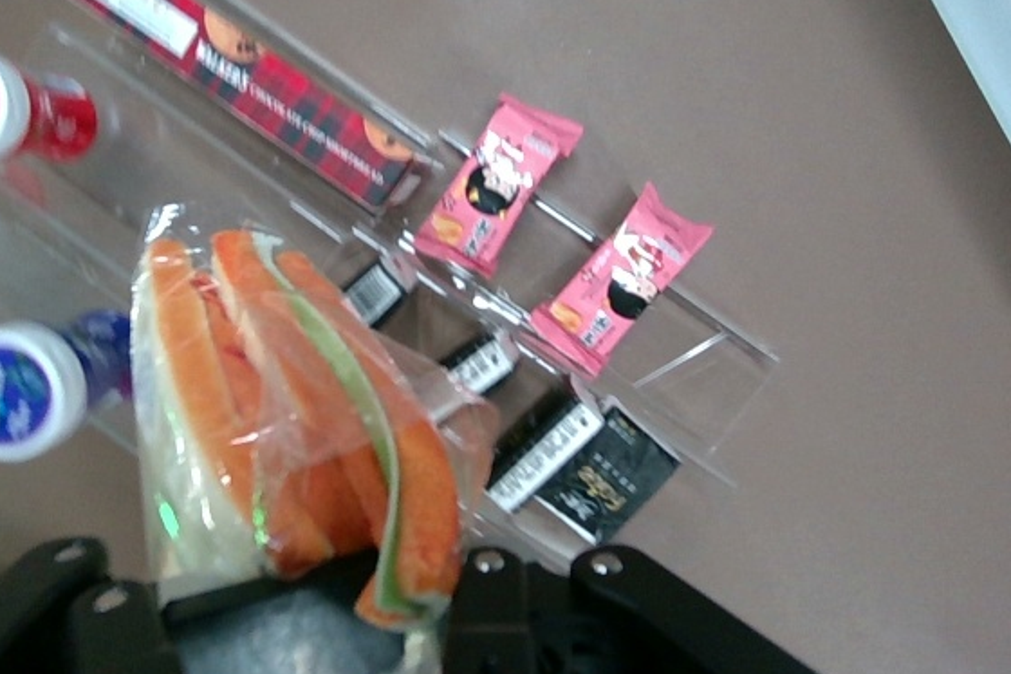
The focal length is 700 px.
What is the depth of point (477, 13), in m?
0.504
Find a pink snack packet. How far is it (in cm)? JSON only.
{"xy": [584, 322], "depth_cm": 44.7}
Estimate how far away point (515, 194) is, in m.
0.443
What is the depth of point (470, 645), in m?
0.081
